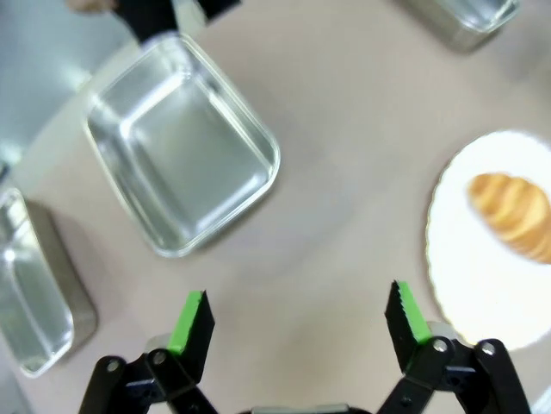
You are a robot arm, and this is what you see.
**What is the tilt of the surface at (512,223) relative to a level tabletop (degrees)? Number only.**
33

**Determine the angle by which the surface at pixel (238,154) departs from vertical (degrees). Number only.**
90

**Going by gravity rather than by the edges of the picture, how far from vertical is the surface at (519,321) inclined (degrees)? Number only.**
85

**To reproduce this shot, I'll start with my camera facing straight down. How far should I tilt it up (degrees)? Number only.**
9

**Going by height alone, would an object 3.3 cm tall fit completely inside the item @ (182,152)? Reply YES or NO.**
YES.

